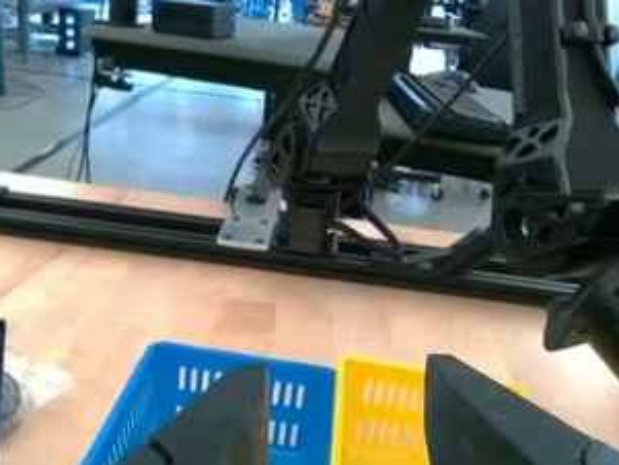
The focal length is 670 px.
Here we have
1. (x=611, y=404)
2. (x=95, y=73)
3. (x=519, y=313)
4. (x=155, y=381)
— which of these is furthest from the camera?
(x=95, y=73)

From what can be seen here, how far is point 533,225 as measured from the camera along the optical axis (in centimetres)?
33.5

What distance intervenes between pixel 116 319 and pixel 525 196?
324mm

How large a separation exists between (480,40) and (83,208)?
3.049m

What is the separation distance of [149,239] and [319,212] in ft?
0.541

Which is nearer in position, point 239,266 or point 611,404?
point 611,404

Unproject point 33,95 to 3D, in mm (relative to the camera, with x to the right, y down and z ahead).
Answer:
(-1981, -979, 4728)

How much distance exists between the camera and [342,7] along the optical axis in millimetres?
544

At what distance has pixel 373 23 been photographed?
1.687ft

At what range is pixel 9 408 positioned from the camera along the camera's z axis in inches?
15.32

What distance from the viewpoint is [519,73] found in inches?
14.40

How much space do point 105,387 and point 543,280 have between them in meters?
0.424

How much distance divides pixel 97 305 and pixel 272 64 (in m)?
0.613

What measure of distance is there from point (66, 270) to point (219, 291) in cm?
13.7

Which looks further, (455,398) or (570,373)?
(570,373)

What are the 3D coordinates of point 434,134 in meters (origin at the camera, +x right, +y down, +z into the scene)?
(0.175, -0.136, 0.951)

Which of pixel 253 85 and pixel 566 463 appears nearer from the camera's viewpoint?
pixel 566 463

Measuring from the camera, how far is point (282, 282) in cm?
61.7

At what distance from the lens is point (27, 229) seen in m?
0.629

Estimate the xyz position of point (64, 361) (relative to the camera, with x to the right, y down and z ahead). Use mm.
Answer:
(-171, 90, 453)

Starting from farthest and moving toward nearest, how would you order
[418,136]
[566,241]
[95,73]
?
1. [95,73]
2. [418,136]
3. [566,241]

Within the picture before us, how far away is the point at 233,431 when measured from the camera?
0.077 metres

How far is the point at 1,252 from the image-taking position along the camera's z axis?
59.2 cm
